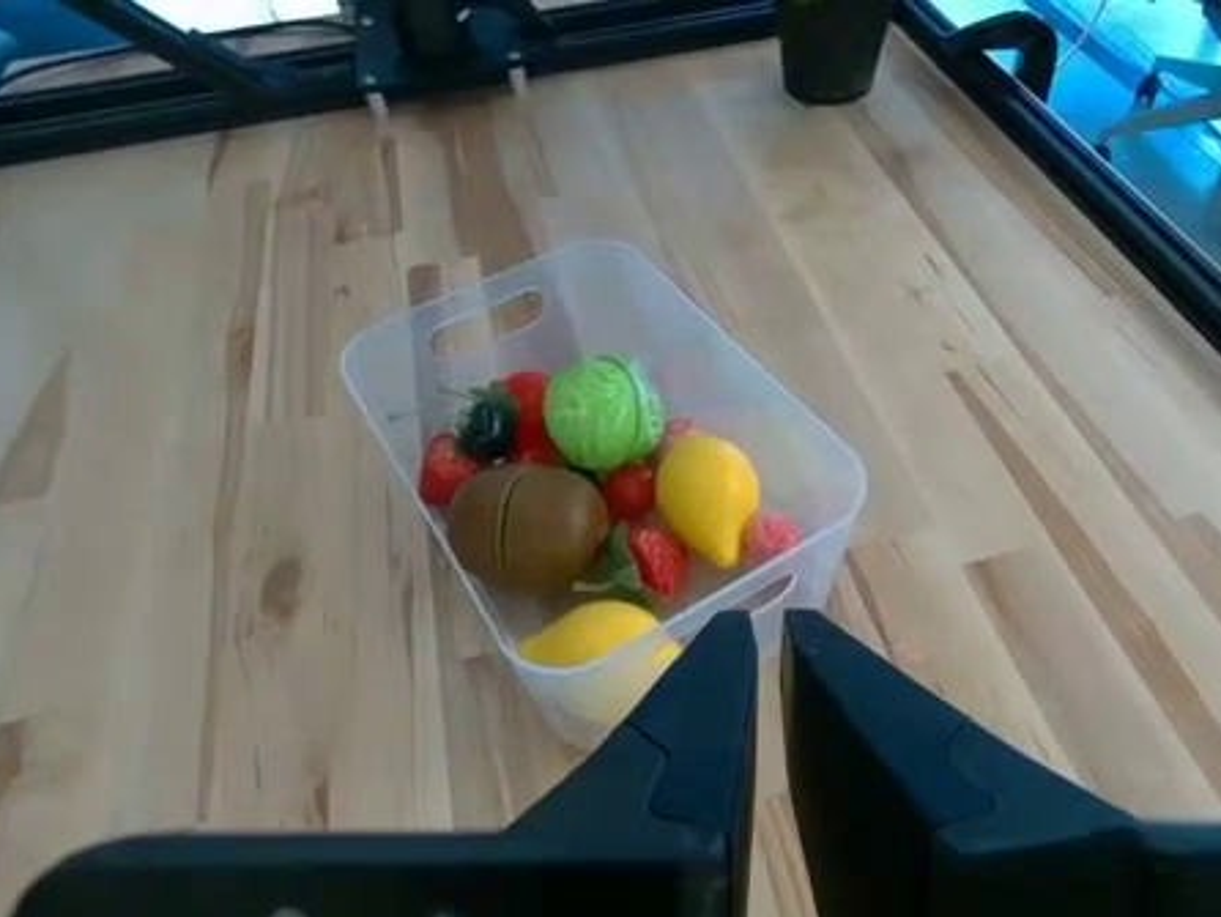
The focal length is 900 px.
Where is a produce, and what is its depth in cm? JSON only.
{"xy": [707, 480], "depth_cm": 33.0}
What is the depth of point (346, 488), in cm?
42.8
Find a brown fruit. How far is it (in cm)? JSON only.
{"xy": [529, 521], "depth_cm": 35.2}
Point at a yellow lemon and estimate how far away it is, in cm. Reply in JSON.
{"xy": [603, 625], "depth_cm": 29.8}
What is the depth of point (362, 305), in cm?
51.8
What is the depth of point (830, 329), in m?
0.487
